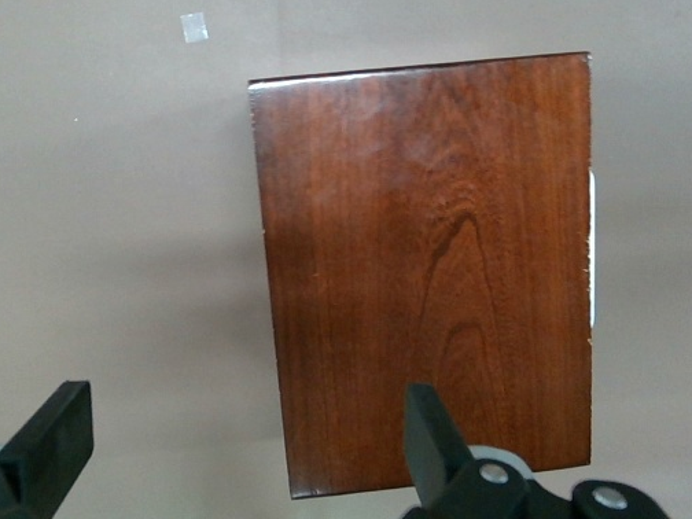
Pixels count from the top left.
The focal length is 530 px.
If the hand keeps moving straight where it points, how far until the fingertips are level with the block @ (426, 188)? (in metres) 0.244 metres
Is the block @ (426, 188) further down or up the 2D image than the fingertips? Up
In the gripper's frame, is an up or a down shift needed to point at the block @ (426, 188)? Up
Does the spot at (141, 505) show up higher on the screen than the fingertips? No
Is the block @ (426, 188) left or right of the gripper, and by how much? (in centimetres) Right by 11.9 centimetres
